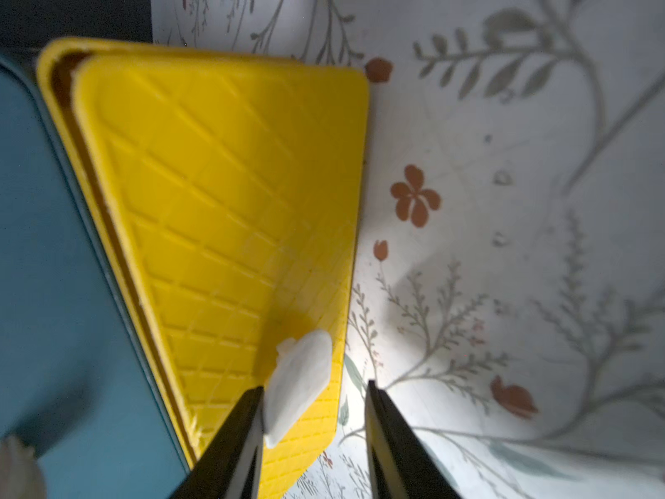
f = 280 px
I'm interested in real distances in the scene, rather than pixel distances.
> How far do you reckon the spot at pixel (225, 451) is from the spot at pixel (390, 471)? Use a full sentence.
The Euclidean distance from the spot at pixel (225, 451) to the spot at pixel (390, 471) measures 0.041 m.
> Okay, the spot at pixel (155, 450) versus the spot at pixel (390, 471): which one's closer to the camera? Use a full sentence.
In the comparison between the spot at pixel (155, 450) and the spot at pixel (390, 471), the closer to the camera is the spot at pixel (390, 471).
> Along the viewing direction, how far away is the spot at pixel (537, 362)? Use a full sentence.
The distance between the camera and the spot at pixel (537, 362) comes out to 0.073 m.
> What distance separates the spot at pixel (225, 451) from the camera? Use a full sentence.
Relative to the camera, the spot at pixel (225, 451) sits at a depth of 0.061 m.
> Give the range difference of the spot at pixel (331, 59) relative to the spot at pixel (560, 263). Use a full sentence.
The depth of the spot at pixel (331, 59) minus the depth of the spot at pixel (560, 263) comes out to 0.028 m.
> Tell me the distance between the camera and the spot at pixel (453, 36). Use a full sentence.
The camera sees the spot at pixel (453, 36) at a depth of 0.065 m.
